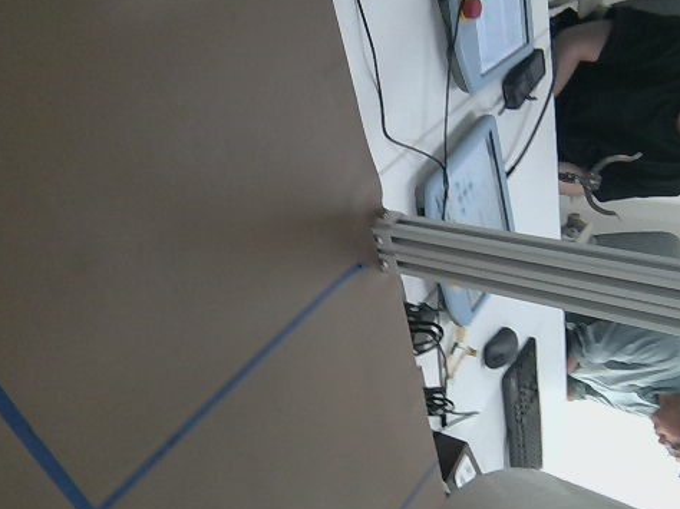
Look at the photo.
### Which is closer: the spot at pixel (594, 49), the spot at pixel (386, 502)?
The spot at pixel (386, 502), I think.

### So how far is the spot at pixel (118, 70) from the spot at pixel (510, 336)?
They're about 97.9 centimetres apart.

### Would you say the spot at pixel (106, 460) is behind the spot at pixel (510, 336), depth-wise, from the camera's view? Return a boolean.
false

